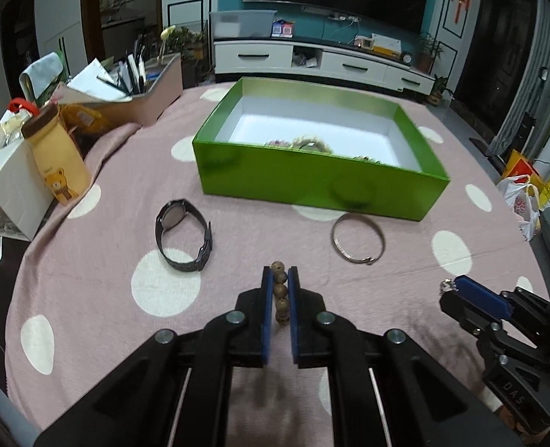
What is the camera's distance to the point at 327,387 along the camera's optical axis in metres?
0.145

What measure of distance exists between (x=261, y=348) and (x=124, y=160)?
1.145 ft

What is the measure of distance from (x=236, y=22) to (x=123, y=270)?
1.819m

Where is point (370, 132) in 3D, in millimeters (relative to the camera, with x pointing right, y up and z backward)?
(174, 165, -370)

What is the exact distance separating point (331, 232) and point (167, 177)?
0.215 meters

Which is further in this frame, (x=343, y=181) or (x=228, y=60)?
(x=228, y=60)

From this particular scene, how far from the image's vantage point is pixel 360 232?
0.786ft

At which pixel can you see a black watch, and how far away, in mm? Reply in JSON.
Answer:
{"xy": [183, 236], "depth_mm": 223}

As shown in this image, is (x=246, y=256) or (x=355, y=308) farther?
(x=246, y=256)

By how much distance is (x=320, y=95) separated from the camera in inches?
12.99

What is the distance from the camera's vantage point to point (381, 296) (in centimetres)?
19.5

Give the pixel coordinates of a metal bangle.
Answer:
(358, 239)

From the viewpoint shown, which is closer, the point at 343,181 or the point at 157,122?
the point at 343,181

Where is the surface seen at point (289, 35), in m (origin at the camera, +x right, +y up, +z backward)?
(0.107, 1.474, -1.355)

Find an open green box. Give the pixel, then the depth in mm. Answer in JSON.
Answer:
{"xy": [316, 179], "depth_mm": 222}

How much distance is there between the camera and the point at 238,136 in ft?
1.087

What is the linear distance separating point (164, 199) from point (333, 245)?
19.9 centimetres

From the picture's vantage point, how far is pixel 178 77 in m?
0.402

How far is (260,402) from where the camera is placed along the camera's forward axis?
0.136 metres

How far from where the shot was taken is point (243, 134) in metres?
0.335
